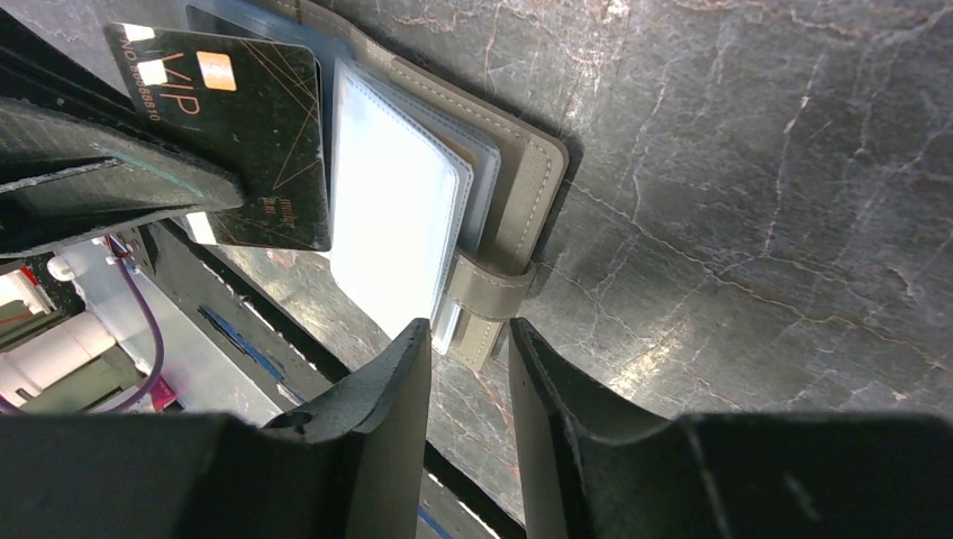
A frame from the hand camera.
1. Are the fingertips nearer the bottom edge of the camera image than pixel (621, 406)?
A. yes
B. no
B
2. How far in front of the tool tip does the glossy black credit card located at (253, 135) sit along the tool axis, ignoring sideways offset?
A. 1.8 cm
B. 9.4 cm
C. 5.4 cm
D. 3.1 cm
C
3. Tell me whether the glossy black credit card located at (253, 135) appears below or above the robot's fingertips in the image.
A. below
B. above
B
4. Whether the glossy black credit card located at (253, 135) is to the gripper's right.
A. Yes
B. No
B
